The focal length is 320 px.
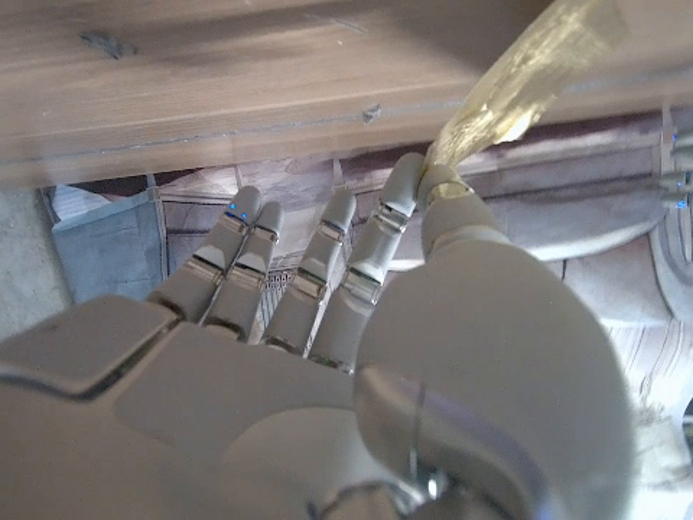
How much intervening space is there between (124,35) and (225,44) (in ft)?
0.143

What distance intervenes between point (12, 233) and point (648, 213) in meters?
1.178

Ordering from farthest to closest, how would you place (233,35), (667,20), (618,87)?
(618,87) > (667,20) > (233,35)

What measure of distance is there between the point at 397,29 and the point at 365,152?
1.512 feet

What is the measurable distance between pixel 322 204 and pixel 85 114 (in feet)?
1.444

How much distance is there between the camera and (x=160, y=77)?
179 millimetres

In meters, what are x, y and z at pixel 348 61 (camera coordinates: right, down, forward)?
(0.000, -0.111, 0.200)

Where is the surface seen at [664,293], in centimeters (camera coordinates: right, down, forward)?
(59.1, 6.1, 66.5)

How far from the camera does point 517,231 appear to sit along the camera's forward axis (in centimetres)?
62.6

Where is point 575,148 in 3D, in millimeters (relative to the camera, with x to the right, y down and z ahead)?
(413, -188, 639)

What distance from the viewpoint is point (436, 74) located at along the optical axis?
0.252 meters

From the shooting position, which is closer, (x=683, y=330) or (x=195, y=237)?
(x=195, y=237)

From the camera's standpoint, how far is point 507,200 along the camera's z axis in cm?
62.4

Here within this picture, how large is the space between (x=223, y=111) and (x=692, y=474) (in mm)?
1077

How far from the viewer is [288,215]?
2.088 feet

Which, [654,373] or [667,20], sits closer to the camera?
[667,20]

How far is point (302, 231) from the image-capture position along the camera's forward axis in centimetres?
64.2

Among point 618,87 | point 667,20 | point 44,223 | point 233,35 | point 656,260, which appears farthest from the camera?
point 656,260

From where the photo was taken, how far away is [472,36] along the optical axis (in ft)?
0.641

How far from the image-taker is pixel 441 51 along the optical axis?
21.0 cm

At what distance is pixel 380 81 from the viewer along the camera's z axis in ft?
0.814

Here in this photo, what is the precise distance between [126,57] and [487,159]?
608 mm

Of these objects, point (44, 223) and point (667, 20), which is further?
point (44, 223)
